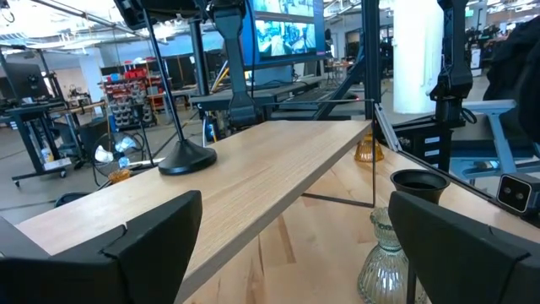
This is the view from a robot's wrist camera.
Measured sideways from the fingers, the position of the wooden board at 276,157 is six millimetres left.
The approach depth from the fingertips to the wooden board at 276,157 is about one hundred eighty-two millimetres.
